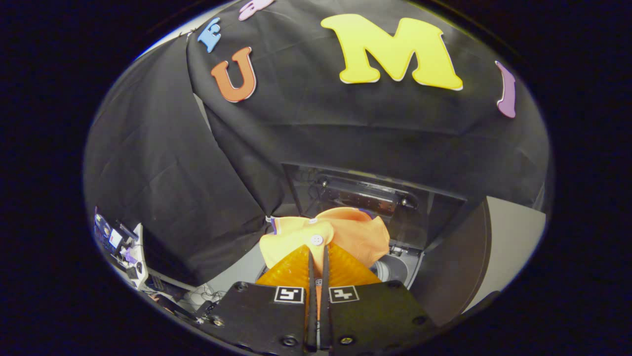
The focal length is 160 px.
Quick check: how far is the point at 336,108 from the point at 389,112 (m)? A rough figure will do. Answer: 0.18 metres.
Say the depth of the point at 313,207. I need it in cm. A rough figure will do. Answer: 38 centimetres.
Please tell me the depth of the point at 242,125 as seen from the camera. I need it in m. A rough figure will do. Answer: 0.71 metres.
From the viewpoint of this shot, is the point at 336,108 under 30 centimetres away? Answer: No.
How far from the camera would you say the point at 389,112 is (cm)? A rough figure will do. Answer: 42 centimetres.
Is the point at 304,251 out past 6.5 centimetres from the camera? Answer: Yes.
